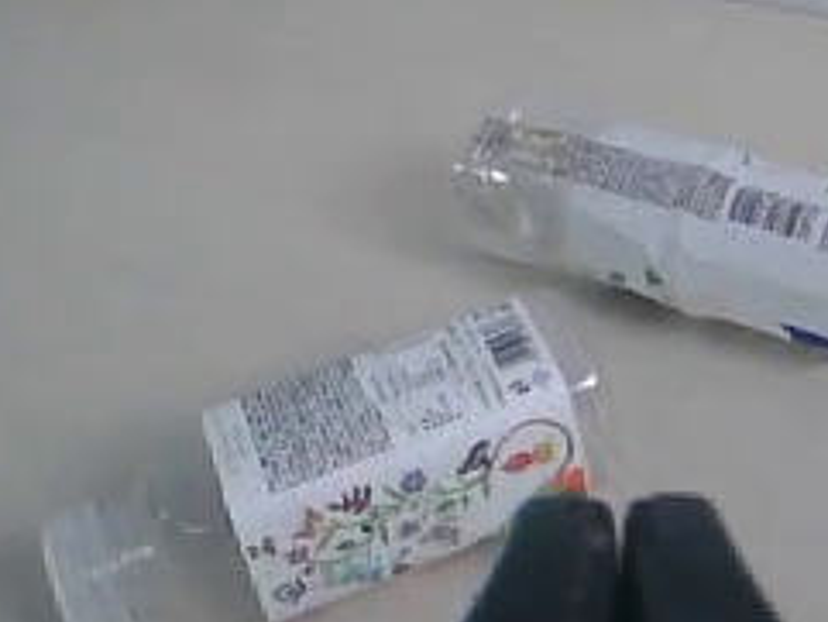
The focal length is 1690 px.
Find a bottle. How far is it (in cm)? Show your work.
Pixel: (359, 472)
Opposite edges: (54, 590), (597, 376)
Size in the image = √((597 - 54)² + (590 - 376)²) = 584 px
Actual size ≈ 18.0 cm
Distance = focal length · actual size / size in the image = 1690 · 18.0 / 584 = 52.1 cm
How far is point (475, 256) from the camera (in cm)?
69.3
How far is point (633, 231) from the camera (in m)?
0.619
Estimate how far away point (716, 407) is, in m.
0.603
